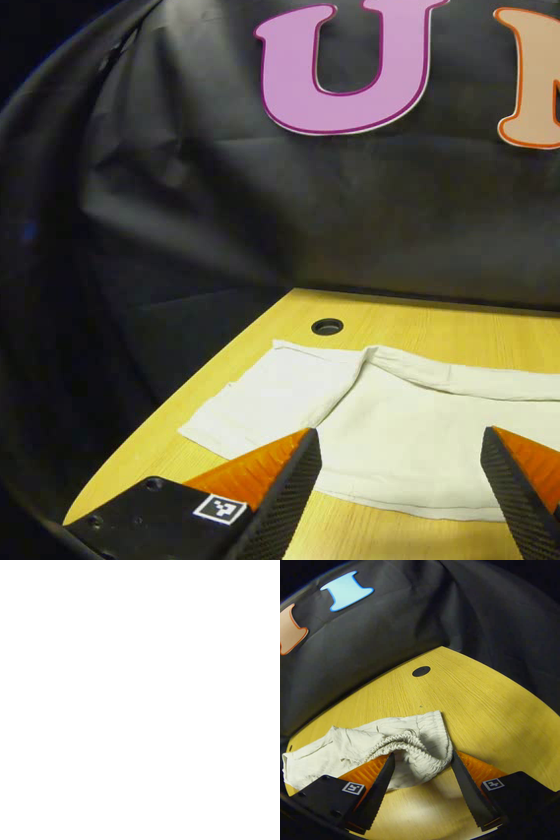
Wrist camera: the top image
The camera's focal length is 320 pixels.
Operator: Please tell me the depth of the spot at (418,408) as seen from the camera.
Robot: Close to 26.2 cm.
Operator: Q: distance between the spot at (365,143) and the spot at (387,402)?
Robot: That's roughly 39.4 cm.
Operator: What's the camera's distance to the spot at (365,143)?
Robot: Depth: 41.3 cm.
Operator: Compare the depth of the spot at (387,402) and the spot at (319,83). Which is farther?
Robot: My answer is the spot at (319,83).
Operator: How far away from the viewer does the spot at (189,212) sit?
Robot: Roughly 60.0 cm.
